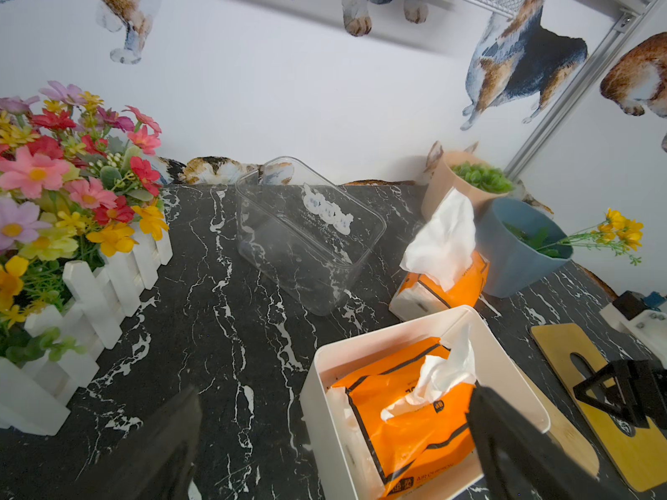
Report the depth value at pixel (220, 453).
a. 264 millimeters b. 75 millimeters c. 114 millimeters d. 173 millimeters
a. 264 millimeters
In this photo, does pixel (645, 92) lie less than 300 millimeters from the point the shot was taken from?
a. No b. Yes
a. No
I want to know how far pixel (88, 79) is from the camera.
a. 735 millimeters b. 363 millimeters
b. 363 millimeters
What depth would a depth sensor at the camera report for pixel (153, 79)?
a. 247 millimeters b. 386 millimeters
b. 386 millimeters
